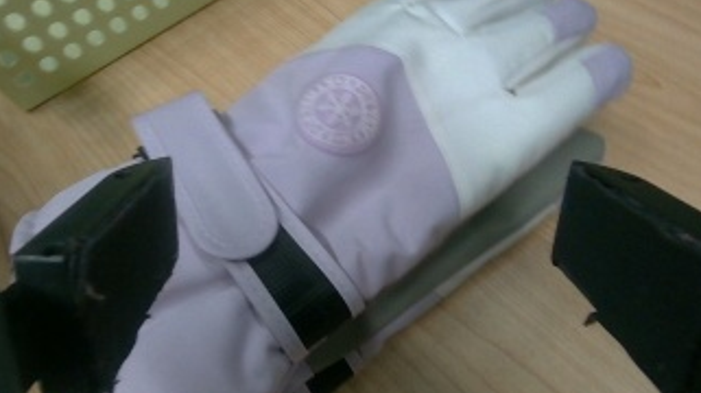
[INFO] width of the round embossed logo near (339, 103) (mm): 27
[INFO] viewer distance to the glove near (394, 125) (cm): 15.8
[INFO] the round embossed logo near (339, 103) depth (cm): 15.7
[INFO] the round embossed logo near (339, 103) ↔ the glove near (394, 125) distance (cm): 2.0
